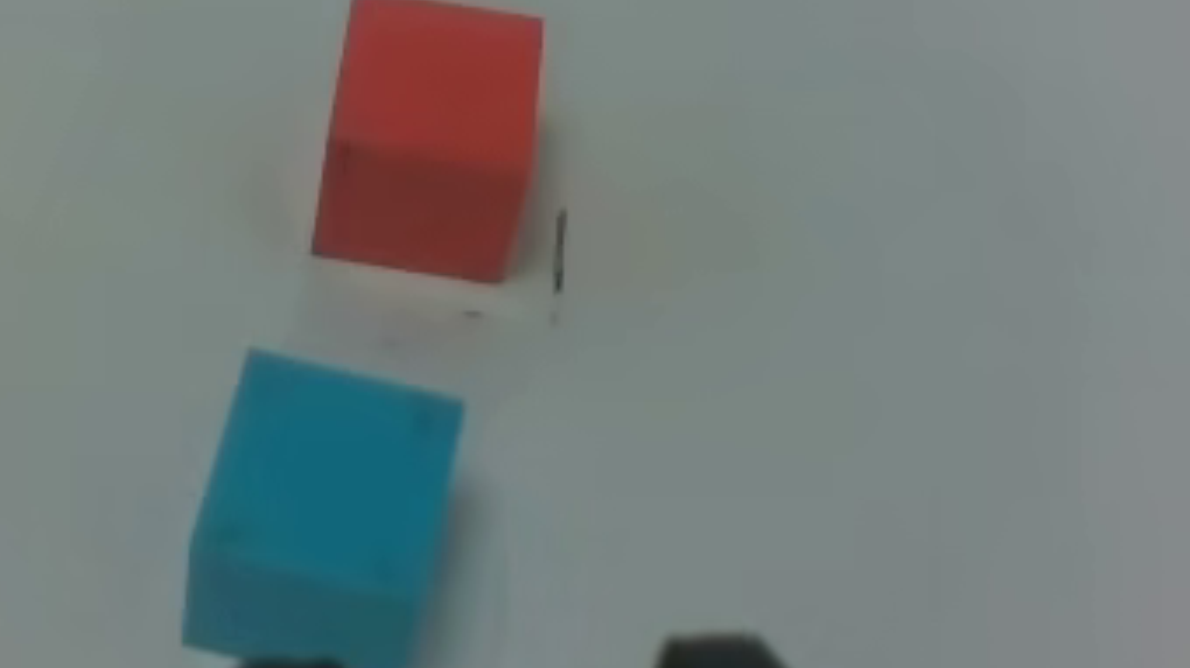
Operator: Where in the image can you see the red block?
Robot: (x=432, y=134)
Operator: Point to a blue block, then give the depth in millimeters.
Robot: (x=323, y=515), 358 millimeters
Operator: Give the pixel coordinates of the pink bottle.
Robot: No pink bottle in view, so I can't say.
